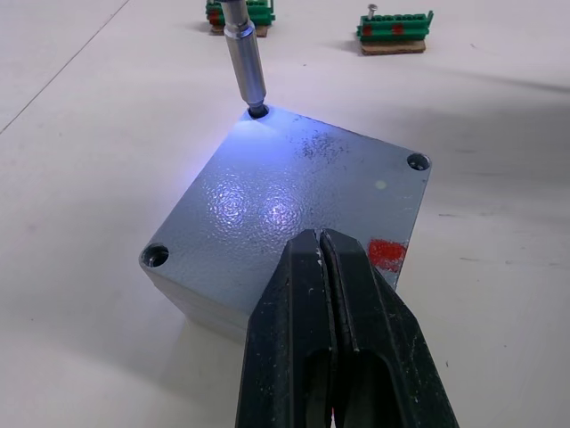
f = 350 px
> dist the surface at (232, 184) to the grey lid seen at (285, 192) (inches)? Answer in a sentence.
It's about 0.7 inches.
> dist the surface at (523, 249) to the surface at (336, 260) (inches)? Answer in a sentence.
It's about 5.3 inches.
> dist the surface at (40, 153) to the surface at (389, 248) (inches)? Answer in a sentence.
It's about 8.2 inches.
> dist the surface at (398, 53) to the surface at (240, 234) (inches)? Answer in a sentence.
It's about 8.0 inches.
